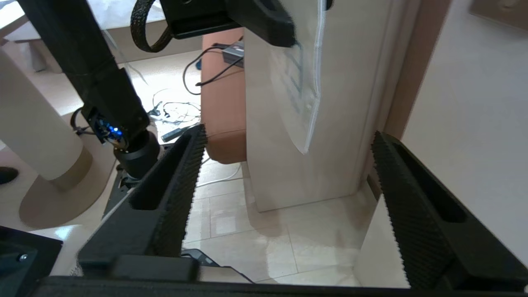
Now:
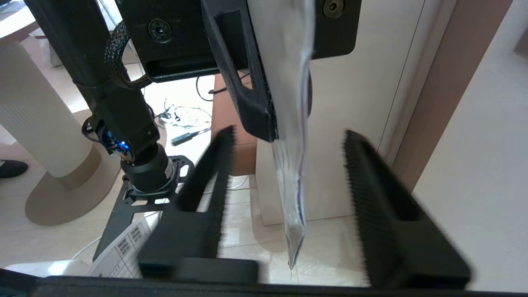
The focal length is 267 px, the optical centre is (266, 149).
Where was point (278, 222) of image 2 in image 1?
[272, 208]
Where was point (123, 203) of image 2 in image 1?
[118, 191]
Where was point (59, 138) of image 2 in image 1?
[48, 140]
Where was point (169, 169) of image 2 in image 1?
[161, 155]
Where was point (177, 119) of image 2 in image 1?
[167, 115]
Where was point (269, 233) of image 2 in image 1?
[264, 219]
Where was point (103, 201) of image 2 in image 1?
[97, 201]
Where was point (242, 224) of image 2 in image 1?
[237, 212]
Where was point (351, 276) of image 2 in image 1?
[347, 253]
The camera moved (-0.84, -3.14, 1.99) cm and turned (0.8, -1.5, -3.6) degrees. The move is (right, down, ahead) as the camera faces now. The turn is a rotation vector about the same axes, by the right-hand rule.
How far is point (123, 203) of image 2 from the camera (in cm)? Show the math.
Match in image 1: (118, 191)
Lens distortion: small
With the camera's turn undone = (118, 191) rotated by (-0.8, 1.5, 3.6) degrees = (124, 185)
Parallax in y = 185 − 203 = -18 px
Pixels from centre = 185 − 149 = 36 px
Depth = (focal length × move down − pixels from centre × move ahead) ÷ parallax = (267 × (-3.14) − 36 × 1.99) ÷ (-18) = (-838.38 − 71.64) ÷ (-18) = -910.02 ÷ (-18) = 50.6 cm
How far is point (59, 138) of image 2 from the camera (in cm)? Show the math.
Match in image 1: (48, 140)
Lens distortion: small
With the camera's turn undone = (48, 140) rotated by (-0.8, 1.5, 3.6) degrees = (60, 131)
Parallax in y = 131 − 138 = -7 px, too small to triangulate
Depth ≈ 108.9 cm
